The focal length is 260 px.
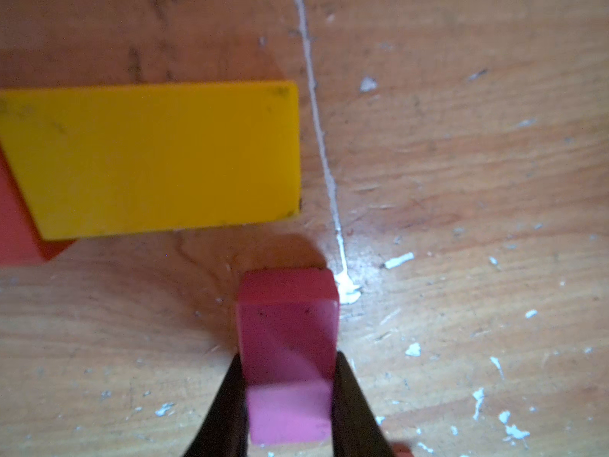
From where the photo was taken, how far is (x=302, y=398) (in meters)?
0.082

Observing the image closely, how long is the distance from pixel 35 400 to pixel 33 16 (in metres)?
0.109

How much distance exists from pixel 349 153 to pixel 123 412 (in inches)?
4.63

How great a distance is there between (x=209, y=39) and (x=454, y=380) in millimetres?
148

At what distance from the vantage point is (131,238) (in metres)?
0.068

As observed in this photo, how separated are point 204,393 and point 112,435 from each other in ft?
0.135

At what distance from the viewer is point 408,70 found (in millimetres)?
64

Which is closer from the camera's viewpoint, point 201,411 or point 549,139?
point 549,139

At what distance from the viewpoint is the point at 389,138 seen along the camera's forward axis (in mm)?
69

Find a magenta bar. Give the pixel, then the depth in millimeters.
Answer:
(287,315), 68 millimeters

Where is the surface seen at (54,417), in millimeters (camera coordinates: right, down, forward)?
(-90, 64, 89)

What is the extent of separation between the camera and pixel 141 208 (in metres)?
0.054

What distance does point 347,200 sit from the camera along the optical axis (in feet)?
0.243

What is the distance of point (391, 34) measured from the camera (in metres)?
0.060

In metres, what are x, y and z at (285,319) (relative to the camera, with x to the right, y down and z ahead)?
(-0.005, 0.023, 0.069)

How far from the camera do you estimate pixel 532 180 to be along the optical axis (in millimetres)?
83

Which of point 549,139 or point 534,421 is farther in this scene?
point 534,421
